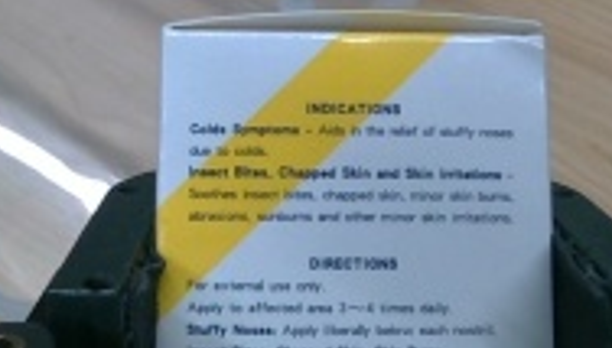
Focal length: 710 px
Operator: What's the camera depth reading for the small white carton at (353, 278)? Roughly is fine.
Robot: roughly 3 inches
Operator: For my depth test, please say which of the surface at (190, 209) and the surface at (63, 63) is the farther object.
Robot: the surface at (63, 63)
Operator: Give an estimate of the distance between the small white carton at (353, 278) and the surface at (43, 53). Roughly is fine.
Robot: roughly 11 inches
